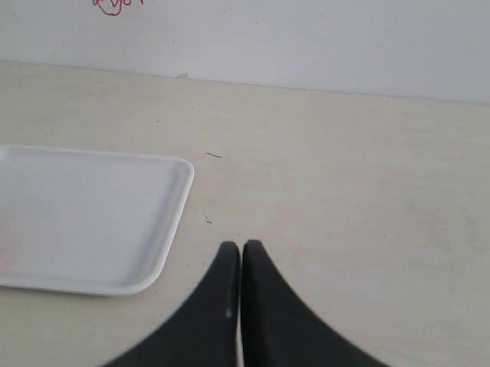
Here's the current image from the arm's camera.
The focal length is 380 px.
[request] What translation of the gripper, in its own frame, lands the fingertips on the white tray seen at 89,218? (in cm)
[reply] left 15.2, down 10.9, forward 24.1
